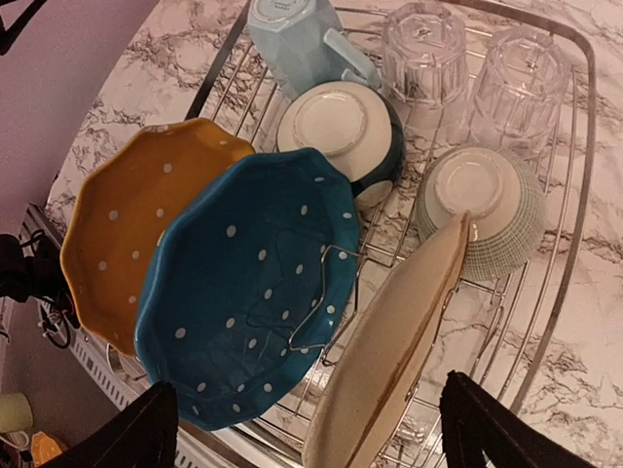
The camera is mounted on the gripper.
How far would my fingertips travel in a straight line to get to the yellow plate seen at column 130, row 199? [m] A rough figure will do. approx 0.18m
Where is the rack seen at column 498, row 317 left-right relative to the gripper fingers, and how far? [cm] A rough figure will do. It comes to 17cm right.
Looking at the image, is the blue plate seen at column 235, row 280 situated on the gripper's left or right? Going by the photo, left.
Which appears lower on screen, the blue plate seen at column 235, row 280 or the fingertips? In the frame, the fingertips appear lower than the blue plate seen at column 235, row 280.
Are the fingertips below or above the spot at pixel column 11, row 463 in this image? The fingertips appear above the spot at pixel column 11, row 463 in the image.
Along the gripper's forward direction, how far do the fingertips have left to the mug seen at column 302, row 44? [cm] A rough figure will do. Around 22cm forward.
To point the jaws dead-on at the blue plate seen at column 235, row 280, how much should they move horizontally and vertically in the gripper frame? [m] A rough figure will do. Go 0.04m left and 0.02m down.
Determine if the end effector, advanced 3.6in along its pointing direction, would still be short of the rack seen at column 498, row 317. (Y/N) Y
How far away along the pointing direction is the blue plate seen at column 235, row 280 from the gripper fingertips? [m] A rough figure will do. Around 0.10m to go.
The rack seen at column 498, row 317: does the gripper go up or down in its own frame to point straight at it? It's down.
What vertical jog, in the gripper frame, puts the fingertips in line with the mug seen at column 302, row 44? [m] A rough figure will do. Move the gripper 0.12m up.
